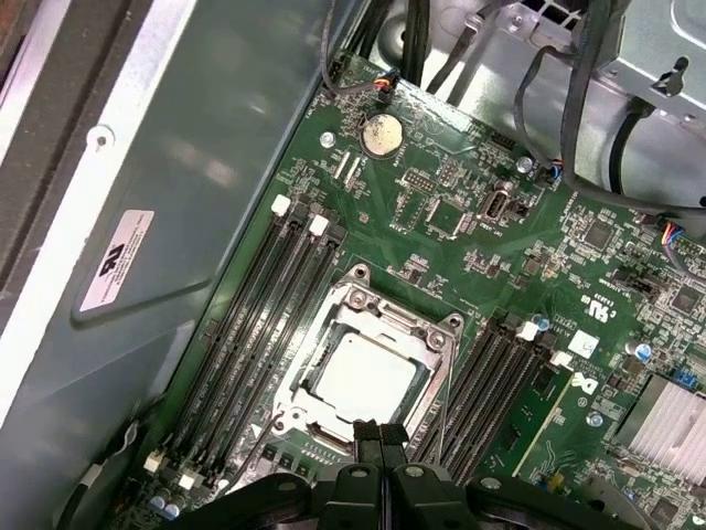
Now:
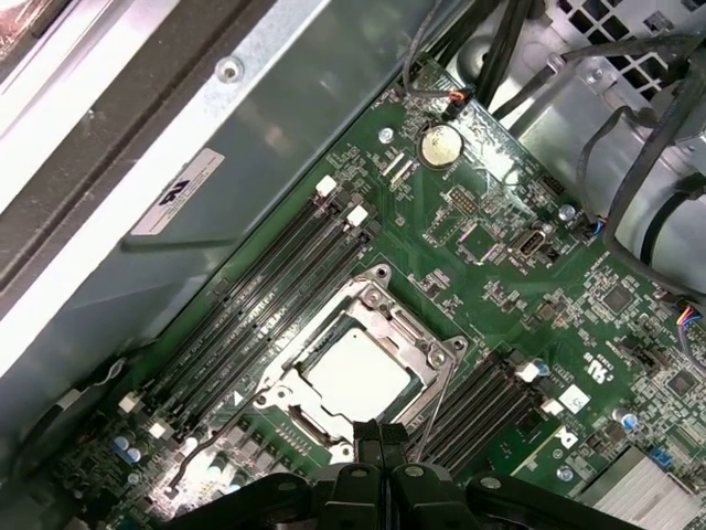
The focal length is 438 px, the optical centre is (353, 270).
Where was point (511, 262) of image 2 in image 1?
[483, 227]
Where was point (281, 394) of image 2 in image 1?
[296, 415]
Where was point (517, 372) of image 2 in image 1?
[518, 334]
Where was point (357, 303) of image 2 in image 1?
[344, 308]
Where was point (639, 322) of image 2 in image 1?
[626, 252]
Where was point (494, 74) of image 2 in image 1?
[417, 50]
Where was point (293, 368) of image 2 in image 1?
[301, 387]
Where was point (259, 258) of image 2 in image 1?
[239, 291]
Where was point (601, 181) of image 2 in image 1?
[552, 124]
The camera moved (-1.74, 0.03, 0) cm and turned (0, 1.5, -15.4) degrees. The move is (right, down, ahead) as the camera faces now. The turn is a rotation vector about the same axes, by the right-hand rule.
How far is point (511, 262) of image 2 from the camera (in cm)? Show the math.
Same point in image 1: (483, 227)
Lens distortion: small
Without the rotation = (483, 227) rotated by (0, -1.5, 15.4) degrees = (477, 262)
Parallax in x = 477 - 511 = -34 px
Pixels from centre = 477 - 353 = 124 px
Depth = (focal length × move right - pixels from centre × move ahead) / parallax = (438 × (-1.74) - 124 × 0) / (-34) = (-762.12 - 0) / (-34) = -762.12 / (-34) = 22.4 cm
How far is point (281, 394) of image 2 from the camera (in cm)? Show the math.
Same point in image 1: (296, 415)
Lens distortion: small
Without the rotation = (296, 415) rotated by (0, -1.5, 15.4) degrees = (248, 394)
Parallax in x = 248 - 281 = -33 px
Pixels from centre = 248 - 353 = -105 px
Depth = (focal length × move right - pixels from centre × move ahead) / parallax = (438 × (-1.74) - (-105) × 0) / (-33) = (-762.12 - 0) / (-33) = -762.12 / (-33) = 23.1 cm
